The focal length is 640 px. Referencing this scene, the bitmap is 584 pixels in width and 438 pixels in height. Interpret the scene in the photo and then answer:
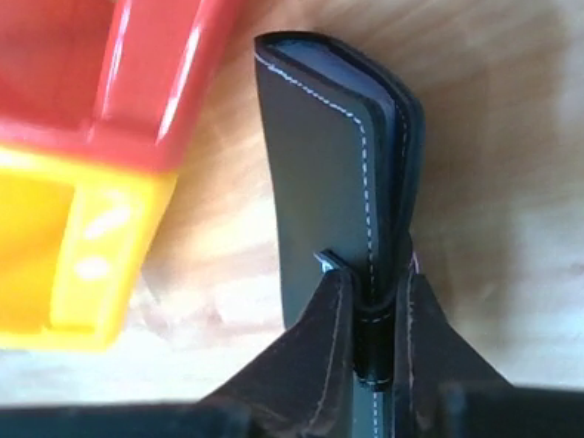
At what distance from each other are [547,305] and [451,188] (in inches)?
1.59

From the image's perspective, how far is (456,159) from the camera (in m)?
0.166

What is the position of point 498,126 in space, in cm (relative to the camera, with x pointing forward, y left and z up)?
(15.4, -5.2, 2.3)

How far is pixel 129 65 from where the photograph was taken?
0.575ft

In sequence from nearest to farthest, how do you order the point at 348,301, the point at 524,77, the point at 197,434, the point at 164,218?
the point at 197,434, the point at 348,301, the point at 524,77, the point at 164,218

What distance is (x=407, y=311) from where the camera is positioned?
0.112 meters

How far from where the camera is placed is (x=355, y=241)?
0.139 m

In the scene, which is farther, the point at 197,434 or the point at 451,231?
the point at 451,231

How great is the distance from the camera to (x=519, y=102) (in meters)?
0.148

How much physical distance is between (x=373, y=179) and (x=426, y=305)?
27 millimetres

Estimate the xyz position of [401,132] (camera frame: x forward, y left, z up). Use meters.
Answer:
(0.126, -0.022, 0.017)

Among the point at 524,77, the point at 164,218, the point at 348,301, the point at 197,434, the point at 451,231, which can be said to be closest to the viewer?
the point at 197,434

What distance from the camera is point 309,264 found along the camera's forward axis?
168 millimetres

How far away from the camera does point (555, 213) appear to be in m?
0.151

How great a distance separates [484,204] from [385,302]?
1.94 inches

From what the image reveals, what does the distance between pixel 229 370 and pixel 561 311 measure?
0.162 meters

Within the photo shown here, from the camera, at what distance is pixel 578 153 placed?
14.2 cm

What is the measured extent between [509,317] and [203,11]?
115mm

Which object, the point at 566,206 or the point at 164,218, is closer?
the point at 566,206

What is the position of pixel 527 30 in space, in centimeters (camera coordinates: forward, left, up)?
(14.0, -5.4, 4.4)

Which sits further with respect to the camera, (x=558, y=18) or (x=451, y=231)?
(x=451, y=231)

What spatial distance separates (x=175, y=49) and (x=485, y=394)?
0.154 metres

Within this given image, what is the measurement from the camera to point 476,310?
0.179m
